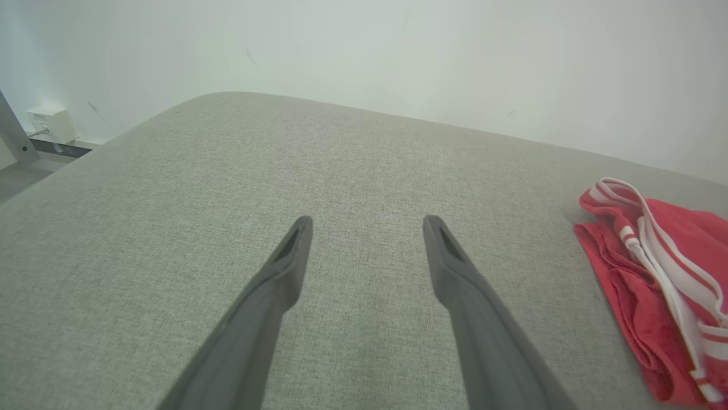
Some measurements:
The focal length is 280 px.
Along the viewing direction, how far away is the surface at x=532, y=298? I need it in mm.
194 mm.
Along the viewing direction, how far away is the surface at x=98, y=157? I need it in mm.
279 mm.
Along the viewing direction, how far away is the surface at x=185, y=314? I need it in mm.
165 mm.
